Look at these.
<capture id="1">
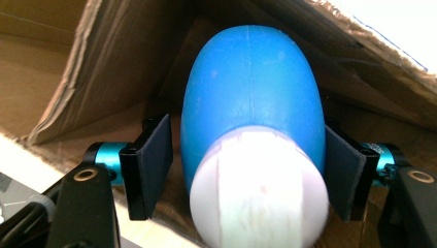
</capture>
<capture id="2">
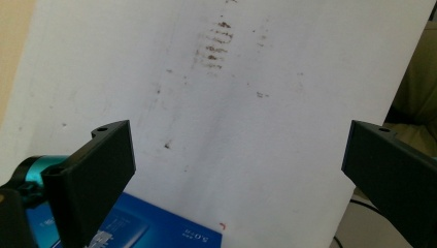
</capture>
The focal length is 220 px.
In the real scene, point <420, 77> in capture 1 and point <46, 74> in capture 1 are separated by 7in, point to point.
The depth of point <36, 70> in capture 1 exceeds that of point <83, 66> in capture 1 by 2in.
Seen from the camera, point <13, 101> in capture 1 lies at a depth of 4in.
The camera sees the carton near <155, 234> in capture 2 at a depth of 10in.
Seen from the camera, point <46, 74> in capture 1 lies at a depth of 5in.
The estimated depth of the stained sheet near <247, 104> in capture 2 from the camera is 12in.
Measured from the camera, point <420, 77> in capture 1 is 3in away.
